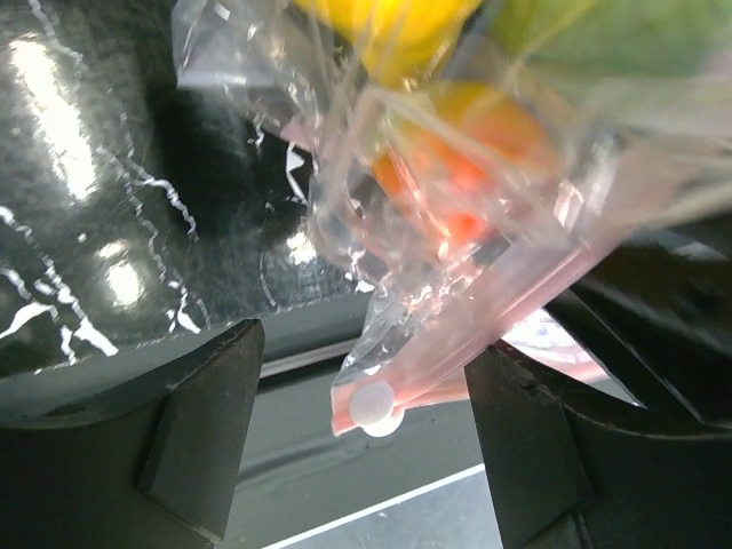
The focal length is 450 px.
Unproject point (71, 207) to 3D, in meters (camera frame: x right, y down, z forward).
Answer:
(-0.104, -0.025, 0.155)

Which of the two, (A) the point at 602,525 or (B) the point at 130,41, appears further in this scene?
(B) the point at 130,41

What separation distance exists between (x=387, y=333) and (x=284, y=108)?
0.296ft

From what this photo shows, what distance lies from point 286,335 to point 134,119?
0.359ft

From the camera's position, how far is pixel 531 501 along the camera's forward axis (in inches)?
3.44

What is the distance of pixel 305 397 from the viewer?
0.757 ft

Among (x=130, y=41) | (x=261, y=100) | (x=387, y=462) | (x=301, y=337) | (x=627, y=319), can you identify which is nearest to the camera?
(x=627, y=319)

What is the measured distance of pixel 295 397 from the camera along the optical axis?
22.8cm

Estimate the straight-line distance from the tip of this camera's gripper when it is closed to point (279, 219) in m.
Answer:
0.066

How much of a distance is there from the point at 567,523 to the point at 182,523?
7.2cm

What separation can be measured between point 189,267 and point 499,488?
5.45 inches

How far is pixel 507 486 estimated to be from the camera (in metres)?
0.102

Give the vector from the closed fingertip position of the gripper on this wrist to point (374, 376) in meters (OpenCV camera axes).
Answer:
(0.004, 0.012, -0.006)

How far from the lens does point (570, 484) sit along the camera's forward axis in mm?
71

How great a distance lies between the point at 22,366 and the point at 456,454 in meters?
0.246

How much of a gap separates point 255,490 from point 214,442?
0.165 meters

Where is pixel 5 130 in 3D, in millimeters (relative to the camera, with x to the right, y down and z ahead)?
(-114, -47, 139)

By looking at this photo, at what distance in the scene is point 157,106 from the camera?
0.493 ft

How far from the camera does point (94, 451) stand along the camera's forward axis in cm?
5.9

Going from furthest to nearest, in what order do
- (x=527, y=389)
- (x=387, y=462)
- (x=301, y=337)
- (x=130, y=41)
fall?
(x=387, y=462) → (x=301, y=337) → (x=130, y=41) → (x=527, y=389)

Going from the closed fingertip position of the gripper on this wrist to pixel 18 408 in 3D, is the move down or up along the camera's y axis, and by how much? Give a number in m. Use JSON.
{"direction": "down", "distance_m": 0.035}

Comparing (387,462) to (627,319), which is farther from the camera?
(387,462)

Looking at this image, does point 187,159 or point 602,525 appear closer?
point 602,525

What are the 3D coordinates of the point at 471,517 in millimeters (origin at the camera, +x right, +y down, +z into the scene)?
(81, 185, 343)

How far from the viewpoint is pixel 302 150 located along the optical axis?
0.174 metres

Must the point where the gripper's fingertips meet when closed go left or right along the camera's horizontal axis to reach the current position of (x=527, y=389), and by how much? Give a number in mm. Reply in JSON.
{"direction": "right", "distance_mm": 35}

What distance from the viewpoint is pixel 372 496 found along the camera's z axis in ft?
0.941
